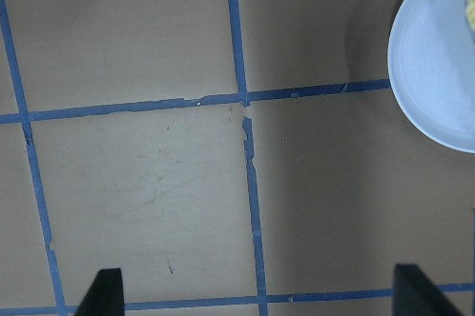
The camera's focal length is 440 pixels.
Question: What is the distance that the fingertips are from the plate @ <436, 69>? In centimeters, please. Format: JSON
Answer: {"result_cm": 36.7}

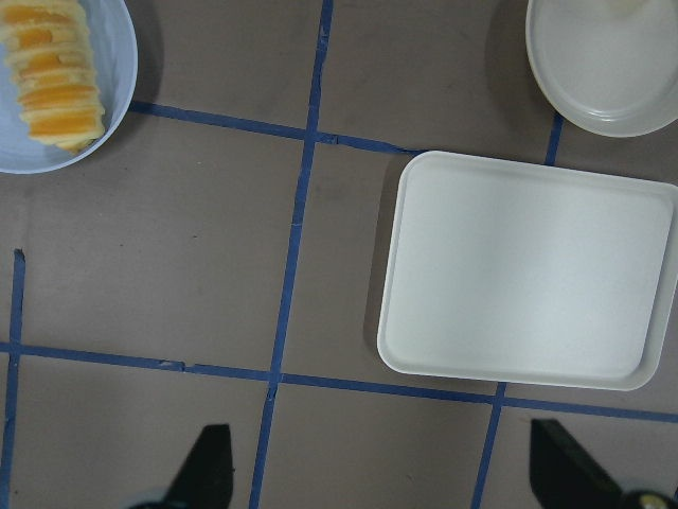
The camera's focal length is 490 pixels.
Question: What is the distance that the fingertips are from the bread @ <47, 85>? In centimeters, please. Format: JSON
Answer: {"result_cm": 38.9}

